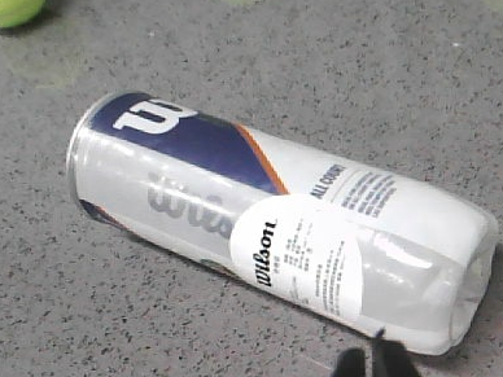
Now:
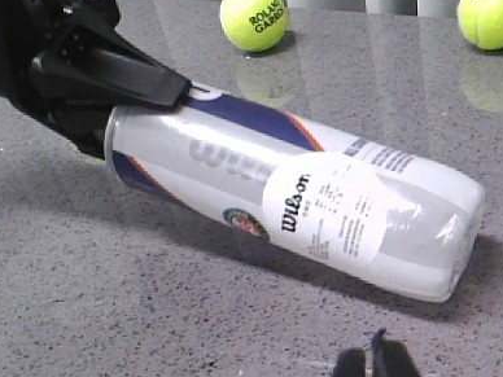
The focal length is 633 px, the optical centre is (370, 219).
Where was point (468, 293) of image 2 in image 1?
[491, 323]
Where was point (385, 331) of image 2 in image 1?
hidden
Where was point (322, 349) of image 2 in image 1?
out of view
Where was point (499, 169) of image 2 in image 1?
out of view
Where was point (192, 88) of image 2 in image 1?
moved
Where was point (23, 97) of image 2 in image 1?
moved
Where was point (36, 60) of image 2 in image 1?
moved
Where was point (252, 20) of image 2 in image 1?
out of view
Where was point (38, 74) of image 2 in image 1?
moved
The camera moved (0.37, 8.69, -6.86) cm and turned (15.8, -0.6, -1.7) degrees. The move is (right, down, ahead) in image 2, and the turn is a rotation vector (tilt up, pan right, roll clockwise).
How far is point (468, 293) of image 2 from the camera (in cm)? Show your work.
Match in image 1: (491, 323)
Lens distortion: small
Corrected for the turn = (491, 323) rotated by (-15.8, 0.6, 1.7) degrees = (503, 521)
Disparity in y = 521 - 293 = 228 px
Pixels from centre = 521 - 219 = 302 px
Depth = (focal length * move down - pixels from centre * move ahead) / disparity = (633 * 8.69 - 302 * (-6.86)) / 228 = (5500.77 - (-2071.72)) / 228 = 7572.49 / 228 = 33.2 cm
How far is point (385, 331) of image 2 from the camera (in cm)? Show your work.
Match in image 1: hidden, so can't triangulate
Estimated depth ≈ 32.1 cm
